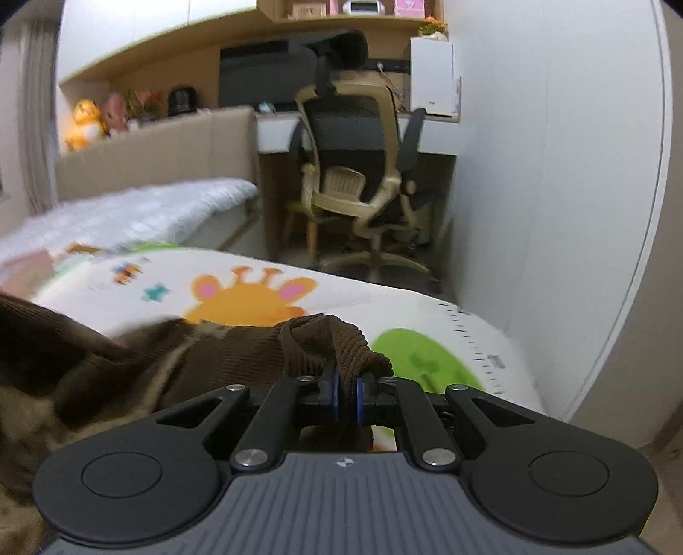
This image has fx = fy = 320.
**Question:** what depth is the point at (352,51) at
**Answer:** 0.851 m or so.

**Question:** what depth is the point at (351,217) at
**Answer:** 1.192 m or so.

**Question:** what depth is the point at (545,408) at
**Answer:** 0.587 m or so.

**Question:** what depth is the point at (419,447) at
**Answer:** 0.061 m or so.

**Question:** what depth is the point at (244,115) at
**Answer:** 1.217 m or so.

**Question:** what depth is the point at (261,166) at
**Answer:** 1.452 m or so.

